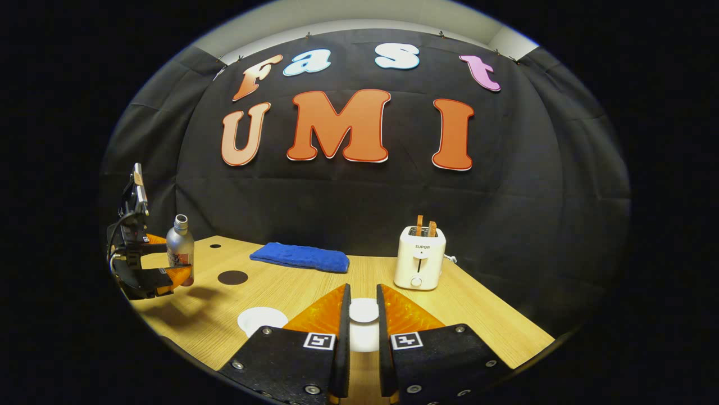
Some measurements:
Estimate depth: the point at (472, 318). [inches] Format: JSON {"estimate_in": 9.5}
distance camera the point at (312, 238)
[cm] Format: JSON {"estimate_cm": 66.1}
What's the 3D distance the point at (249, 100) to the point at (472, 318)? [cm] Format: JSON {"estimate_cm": 117.9}
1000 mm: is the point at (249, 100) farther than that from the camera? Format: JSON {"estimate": false}
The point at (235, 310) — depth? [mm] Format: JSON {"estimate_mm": 252}
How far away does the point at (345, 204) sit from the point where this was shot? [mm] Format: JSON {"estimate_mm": 620}
